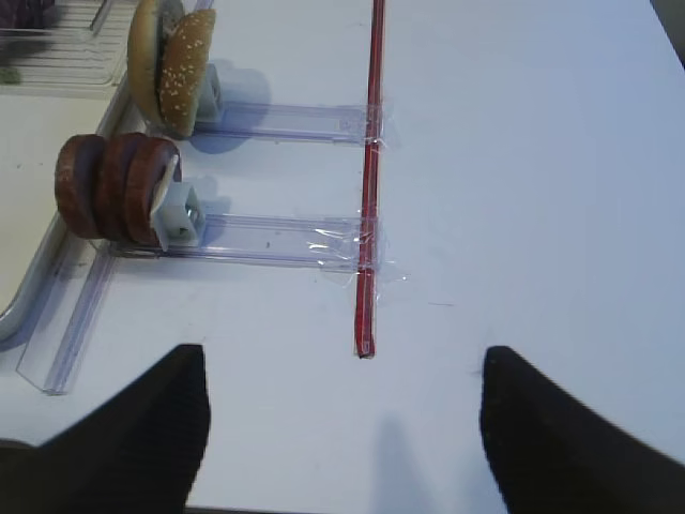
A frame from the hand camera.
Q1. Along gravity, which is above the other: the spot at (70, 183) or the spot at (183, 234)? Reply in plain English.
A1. The spot at (70, 183) is higher.

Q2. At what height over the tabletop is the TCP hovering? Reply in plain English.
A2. The tips are 0.166 metres up.

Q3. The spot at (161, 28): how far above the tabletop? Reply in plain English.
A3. It's 0.079 metres up.

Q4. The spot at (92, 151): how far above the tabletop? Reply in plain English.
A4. Its height is 0.065 metres.

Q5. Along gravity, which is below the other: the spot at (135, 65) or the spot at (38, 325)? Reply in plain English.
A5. The spot at (38, 325) is lower.

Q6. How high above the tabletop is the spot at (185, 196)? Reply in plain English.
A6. Its height is 0.044 metres.

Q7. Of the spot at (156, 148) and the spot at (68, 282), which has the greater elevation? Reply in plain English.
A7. The spot at (156, 148) is higher.

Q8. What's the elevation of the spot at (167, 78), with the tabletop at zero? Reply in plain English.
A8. It's 0.065 metres up.

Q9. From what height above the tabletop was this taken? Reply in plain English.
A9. It's 0.283 metres up.

